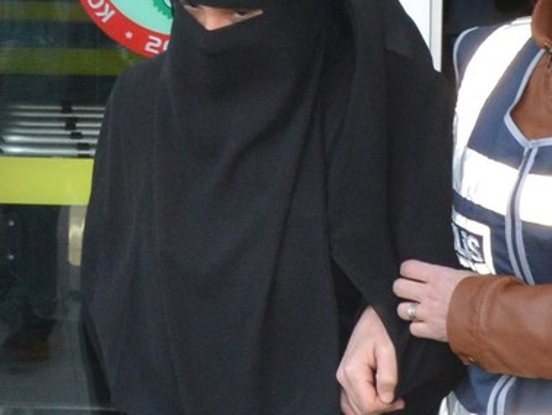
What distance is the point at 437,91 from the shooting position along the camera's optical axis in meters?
2.51

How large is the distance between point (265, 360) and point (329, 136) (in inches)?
12.2

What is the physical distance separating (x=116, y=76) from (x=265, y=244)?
139 centimetres

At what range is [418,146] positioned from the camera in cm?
247

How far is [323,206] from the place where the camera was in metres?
2.46

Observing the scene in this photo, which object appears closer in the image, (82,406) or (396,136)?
(396,136)

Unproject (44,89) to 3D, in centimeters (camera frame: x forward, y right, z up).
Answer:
(380, -47, 24)

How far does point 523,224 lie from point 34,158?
1789 millimetres

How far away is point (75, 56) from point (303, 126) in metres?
1.43

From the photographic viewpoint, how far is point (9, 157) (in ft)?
12.5

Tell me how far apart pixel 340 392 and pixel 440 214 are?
27cm

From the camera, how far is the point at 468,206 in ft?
7.64

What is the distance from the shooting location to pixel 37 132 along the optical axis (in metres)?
3.83

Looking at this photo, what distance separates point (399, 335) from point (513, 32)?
428 mm

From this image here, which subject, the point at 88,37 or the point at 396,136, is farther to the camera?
the point at 88,37

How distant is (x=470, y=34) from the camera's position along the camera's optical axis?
100 inches

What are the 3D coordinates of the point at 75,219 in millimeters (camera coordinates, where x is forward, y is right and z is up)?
(3835, -410, -26)

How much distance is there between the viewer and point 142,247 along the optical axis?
2.56m

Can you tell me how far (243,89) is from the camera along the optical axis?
244 cm

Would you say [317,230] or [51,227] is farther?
[51,227]

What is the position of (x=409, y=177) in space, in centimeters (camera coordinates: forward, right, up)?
(247, 18, 4)
